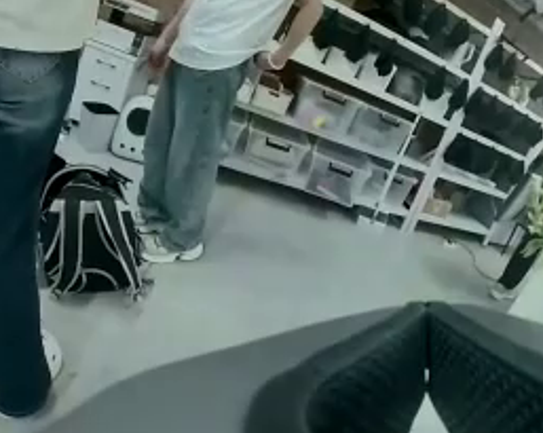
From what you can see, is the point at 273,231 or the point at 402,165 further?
the point at 402,165

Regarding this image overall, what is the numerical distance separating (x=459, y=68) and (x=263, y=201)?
178.7 centimetres

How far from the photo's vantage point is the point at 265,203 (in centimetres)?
227.7

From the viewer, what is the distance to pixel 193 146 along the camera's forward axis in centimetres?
128.8

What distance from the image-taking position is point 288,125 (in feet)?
7.463

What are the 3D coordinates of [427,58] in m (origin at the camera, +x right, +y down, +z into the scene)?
(1.062, -1.151, 1.923)

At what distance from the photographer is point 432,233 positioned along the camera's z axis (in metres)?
2.679

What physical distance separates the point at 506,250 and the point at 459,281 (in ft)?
3.966

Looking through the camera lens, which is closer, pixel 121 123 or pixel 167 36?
pixel 167 36

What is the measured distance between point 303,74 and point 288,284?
1435 mm

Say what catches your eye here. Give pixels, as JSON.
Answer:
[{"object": "backpack", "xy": [87, 231]}]

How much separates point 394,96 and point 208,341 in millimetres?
1928

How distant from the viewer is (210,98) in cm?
119.4

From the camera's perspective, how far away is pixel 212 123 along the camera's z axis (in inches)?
49.18

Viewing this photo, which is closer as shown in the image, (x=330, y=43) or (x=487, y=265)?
(x=330, y=43)

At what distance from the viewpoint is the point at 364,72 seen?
2.051 m

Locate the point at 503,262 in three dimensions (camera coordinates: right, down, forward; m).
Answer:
(2.031, 0.533, 2.412)

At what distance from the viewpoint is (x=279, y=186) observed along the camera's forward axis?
259.5 cm
